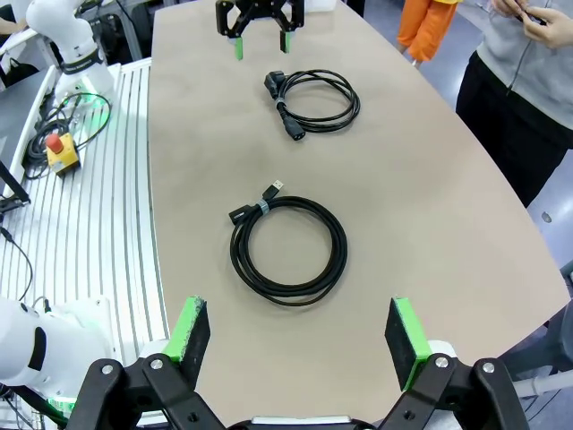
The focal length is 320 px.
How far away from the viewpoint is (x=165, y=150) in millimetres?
518

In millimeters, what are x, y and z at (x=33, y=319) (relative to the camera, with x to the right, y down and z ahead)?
(-338, 129, 321)

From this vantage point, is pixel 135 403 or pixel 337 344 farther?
pixel 337 344

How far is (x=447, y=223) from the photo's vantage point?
452 mm

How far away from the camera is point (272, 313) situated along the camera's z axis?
1.258 ft

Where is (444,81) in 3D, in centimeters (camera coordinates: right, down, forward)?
(122.3, -109.4, 216.7)

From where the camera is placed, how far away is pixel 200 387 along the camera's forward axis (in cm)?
33.3

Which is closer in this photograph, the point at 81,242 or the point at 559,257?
the point at 81,242

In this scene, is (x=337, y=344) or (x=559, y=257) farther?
(x=559, y=257)

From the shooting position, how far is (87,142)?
0.736m

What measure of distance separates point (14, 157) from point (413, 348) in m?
0.969

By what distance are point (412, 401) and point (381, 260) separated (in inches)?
14.13

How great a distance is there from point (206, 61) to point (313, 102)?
0.933ft

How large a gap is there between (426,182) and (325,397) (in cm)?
35.8

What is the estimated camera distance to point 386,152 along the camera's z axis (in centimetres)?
52.1

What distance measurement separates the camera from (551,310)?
375 millimetres

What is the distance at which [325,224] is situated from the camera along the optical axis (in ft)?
1.436

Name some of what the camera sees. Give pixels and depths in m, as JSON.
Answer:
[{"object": "red stop button", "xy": [58, 148], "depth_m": 0.627}]
